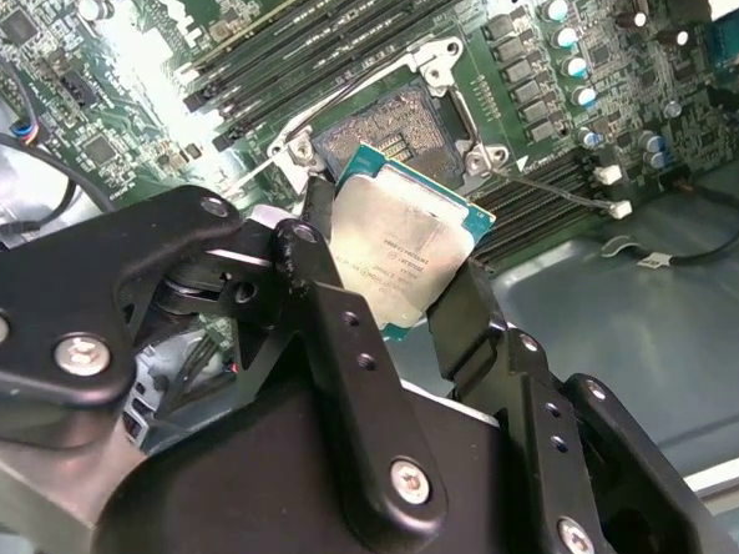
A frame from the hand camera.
distance camera point (684,454)
6.2in
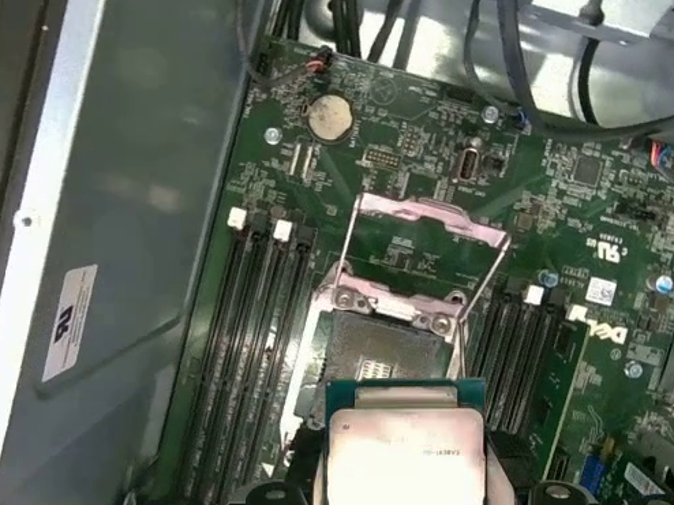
distance camera point (254,422)
10.3in
